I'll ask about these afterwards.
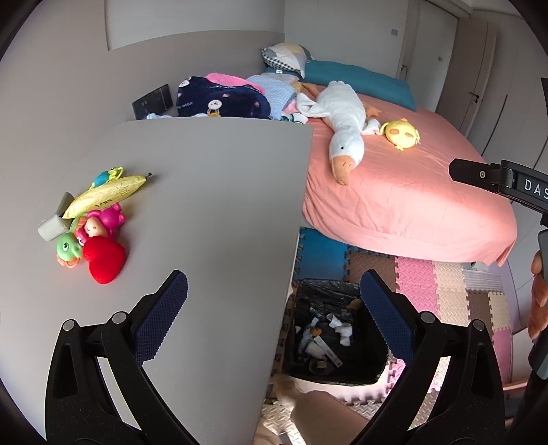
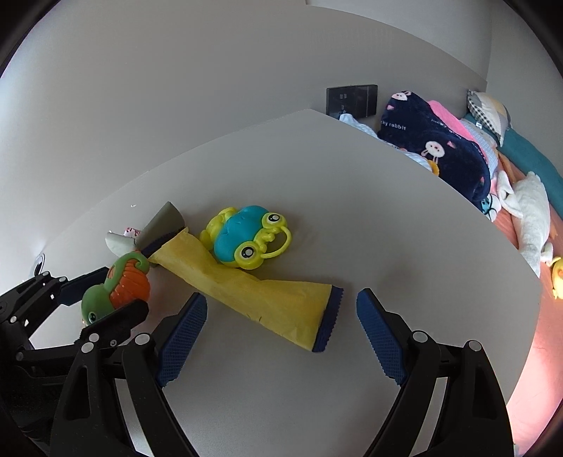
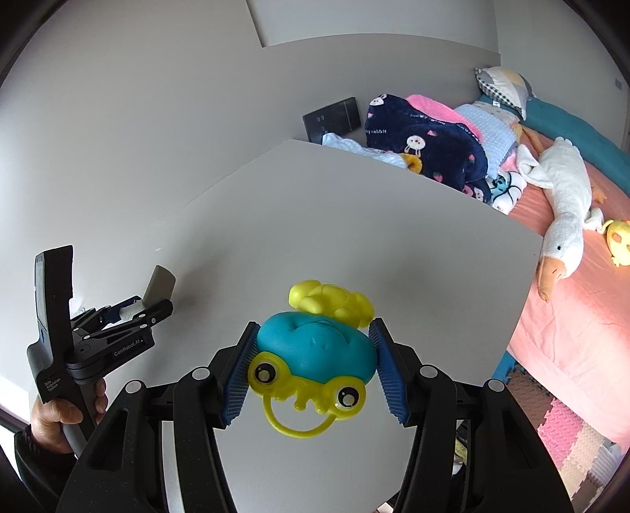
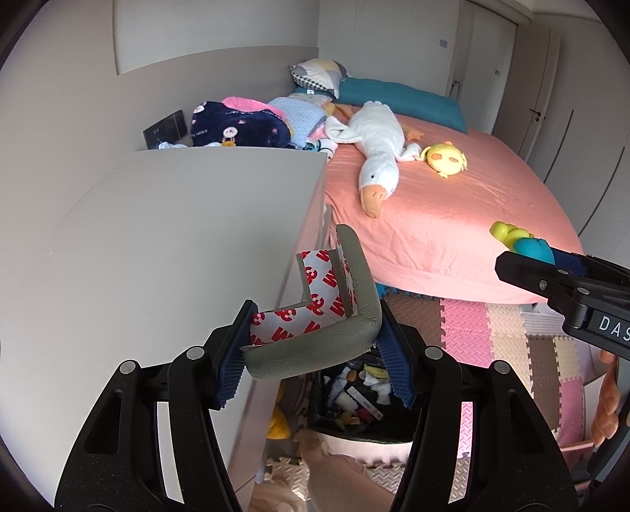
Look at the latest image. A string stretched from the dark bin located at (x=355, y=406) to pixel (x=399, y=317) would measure 17.5 inches.
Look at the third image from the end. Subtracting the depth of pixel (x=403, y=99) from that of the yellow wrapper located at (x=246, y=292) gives -9.2 inches.
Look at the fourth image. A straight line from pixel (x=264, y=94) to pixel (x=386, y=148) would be 30.5 inches long.
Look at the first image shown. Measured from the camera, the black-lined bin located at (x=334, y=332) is 29.7 inches away.
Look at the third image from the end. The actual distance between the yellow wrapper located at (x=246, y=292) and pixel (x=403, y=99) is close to 20.2 inches.
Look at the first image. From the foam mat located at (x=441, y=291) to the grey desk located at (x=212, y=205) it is 50.1 inches.
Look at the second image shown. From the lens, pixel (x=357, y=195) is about 8.1 inches away.
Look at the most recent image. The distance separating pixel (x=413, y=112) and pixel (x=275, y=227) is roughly 71.0 inches.
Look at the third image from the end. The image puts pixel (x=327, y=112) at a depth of 15.3 inches.
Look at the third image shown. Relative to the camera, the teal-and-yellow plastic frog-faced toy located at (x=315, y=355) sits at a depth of 3.5 inches.
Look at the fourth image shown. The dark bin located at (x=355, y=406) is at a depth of 28.0 inches.
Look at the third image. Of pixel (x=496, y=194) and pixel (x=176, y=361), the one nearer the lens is pixel (x=176, y=361).
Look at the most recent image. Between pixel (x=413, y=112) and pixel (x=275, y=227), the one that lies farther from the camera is pixel (x=413, y=112).
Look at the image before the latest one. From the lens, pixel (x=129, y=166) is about 11.3 inches away.
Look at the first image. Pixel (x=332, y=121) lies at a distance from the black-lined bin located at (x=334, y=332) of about 36.3 inches.
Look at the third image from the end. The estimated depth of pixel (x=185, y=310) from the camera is 3.6 inches.
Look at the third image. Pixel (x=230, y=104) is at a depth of 13.7 inches.
